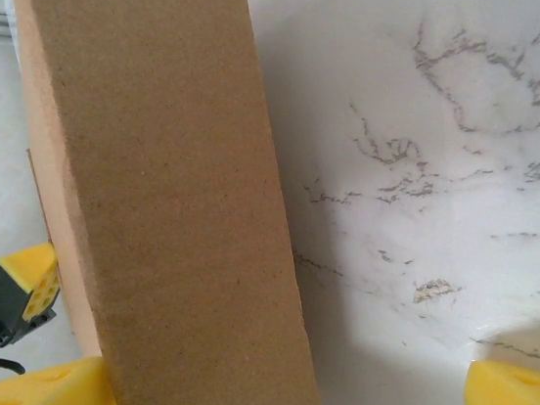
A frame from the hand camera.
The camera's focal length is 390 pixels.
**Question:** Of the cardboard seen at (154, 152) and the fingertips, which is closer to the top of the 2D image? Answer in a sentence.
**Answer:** The cardboard seen at (154, 152) is nearer the top of the 2D image than the fingertips.

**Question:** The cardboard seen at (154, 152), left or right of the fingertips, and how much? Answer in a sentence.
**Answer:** To line the gripper up with the cardboard seen at (154, 152), it needs to move 29 mm to the left.

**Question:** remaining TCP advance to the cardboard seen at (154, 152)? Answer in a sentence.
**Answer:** The approach depth from the fingertips to the cardboard seen at (154, 152) is about 10 mm.

